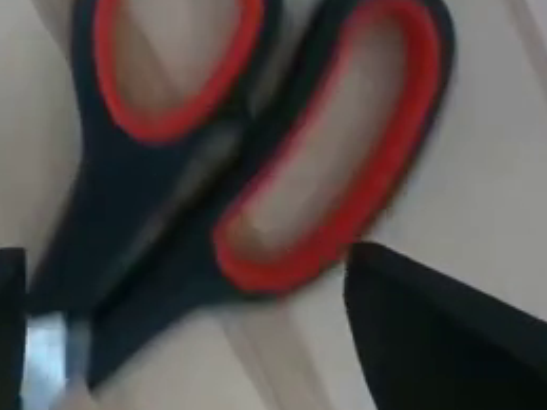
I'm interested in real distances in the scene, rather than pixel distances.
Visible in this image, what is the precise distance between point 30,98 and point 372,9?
0.07 meters

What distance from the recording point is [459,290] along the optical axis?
0.312 feet

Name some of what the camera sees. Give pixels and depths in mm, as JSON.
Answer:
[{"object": "red-handled black scissors", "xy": [233, 132], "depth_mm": 144}]

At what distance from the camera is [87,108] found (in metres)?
0.13

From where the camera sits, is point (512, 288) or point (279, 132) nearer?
point (279, 132)

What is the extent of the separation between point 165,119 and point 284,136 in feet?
0.08

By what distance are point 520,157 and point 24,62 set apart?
0.11 meters

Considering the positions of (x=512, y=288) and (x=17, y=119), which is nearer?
(x=17, y=119)

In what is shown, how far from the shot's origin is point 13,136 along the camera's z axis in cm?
13.4

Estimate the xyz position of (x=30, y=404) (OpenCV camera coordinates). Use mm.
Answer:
(-52, 43, 144)

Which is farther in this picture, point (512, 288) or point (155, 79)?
point (512, 288)

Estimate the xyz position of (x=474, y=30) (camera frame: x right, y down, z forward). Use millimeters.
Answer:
(42, -38, 157)

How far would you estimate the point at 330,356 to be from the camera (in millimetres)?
162

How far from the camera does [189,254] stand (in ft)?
0.47

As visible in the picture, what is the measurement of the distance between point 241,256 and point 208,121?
0.03 meters

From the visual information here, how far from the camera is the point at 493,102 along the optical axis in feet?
0.53

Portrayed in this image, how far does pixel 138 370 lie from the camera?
0.494ft

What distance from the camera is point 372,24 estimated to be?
15.0 centimetres
